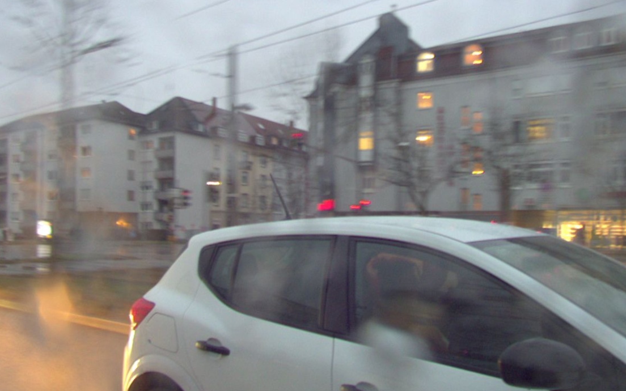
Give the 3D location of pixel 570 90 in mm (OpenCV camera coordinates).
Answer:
(18698, -7392, 41909)

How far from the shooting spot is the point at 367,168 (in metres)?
48.7

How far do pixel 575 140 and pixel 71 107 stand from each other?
38.3 metres

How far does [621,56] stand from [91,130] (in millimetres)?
72364

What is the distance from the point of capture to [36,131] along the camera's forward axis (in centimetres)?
7563

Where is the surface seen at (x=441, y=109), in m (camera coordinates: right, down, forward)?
(10.54, -6.83, 46.78)

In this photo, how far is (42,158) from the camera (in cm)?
7516

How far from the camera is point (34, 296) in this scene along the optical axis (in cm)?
1049

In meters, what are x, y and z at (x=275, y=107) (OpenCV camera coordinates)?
(-1.36, -3.07, 20.48)

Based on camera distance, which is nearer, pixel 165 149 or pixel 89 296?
pixel 89 296

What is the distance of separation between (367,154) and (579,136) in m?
16.1

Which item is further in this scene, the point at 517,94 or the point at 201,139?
the point at 201,139

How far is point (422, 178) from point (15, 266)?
28.2 m

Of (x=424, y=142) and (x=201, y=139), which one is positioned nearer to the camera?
(x=424, y=142)

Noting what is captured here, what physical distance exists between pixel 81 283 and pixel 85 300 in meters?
4.67

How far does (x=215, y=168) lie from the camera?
78.7 meters

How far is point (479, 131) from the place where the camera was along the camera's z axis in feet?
148

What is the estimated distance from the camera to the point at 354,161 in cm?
4933

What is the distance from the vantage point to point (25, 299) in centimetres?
1018

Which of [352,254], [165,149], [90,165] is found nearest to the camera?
[352,254]

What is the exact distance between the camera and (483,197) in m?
44.6

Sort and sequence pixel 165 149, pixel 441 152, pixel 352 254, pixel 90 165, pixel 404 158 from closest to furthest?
1. pixel 352 254
2. pixel 404 158
3. pixel 441 152
4. pixel 90 165
5. pixel 165 149

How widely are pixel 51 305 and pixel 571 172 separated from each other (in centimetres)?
3975
